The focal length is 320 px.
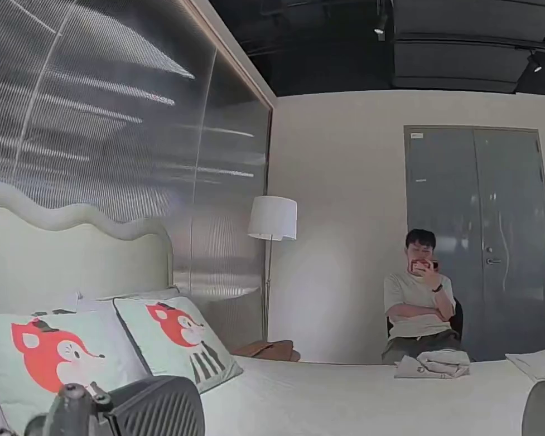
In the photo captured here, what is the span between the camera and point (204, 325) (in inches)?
48.85

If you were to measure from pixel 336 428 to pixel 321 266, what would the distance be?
223.5cm

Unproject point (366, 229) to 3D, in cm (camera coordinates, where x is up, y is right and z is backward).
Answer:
(-10.4, 86.4, -283.4)

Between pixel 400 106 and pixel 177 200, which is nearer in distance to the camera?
pixel 177 200

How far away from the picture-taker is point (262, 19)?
3.37 m

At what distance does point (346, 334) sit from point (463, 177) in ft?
6.12

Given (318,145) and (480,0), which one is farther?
(318,145)

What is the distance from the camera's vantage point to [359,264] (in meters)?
2.80

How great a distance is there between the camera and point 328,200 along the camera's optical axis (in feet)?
9.86

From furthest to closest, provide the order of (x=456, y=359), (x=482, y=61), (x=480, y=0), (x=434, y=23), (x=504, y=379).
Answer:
1. (x=482, y=61)
2. (x=434, y=23)
3. (x=480, y=0)
4. (x=456, y=359)
5. (x=504, y=379)

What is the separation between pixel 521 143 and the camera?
240.1 centimetres

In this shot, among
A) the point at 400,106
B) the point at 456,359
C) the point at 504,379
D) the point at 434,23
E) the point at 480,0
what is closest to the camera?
the point at 504,379

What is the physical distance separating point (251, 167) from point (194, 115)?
0.94 metres

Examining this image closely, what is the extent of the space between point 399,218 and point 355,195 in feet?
1.55

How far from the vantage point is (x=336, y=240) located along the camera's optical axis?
2.92 metres

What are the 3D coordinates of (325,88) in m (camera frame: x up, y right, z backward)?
(1.409, 0.511, -3.240)

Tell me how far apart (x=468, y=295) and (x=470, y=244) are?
48.0 cm

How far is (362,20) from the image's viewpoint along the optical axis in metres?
3.12

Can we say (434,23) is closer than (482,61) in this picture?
Yes

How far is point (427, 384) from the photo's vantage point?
3.008ft

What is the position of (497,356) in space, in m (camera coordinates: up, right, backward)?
(-1.318, 2.007, -2.216)

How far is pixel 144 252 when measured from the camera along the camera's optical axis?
1.51 meters

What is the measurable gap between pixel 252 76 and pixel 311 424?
9.178 feet
